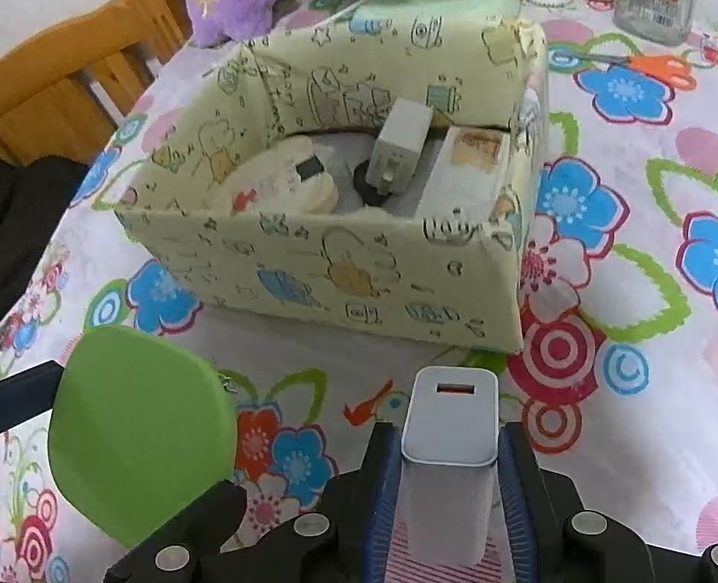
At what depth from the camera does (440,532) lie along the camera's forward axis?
13.4 cm

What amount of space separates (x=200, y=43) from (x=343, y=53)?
14.47 inches

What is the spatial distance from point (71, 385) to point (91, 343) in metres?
0.019

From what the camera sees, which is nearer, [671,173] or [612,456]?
[612,456]

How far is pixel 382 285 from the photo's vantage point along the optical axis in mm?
183

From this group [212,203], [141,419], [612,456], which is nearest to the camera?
[141,419]

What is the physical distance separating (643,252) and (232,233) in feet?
0.712

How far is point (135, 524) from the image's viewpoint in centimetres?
12.2

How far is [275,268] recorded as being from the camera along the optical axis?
0.200m

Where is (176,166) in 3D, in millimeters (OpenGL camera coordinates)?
(-106, 71, -240)

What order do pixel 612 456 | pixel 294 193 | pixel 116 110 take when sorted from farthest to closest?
pixel 116 110
pixel 294 193
pixel 612 456

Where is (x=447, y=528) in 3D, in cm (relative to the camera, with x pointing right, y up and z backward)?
(2.6, -7.7, -13.3)

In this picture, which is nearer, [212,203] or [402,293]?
[402,293]

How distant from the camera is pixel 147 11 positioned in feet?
1.695

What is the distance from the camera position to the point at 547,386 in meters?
0.206

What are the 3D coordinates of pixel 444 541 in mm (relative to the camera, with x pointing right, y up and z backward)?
(26, -84, -136)

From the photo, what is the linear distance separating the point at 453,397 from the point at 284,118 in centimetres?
25.4

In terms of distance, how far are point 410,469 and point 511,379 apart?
0.368 ft

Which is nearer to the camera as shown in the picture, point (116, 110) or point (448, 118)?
point (448, 118)

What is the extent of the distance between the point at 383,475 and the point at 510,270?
92mm

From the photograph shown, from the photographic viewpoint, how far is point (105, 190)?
410mm

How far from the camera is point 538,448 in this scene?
0.633 ft

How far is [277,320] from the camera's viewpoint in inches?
10.59
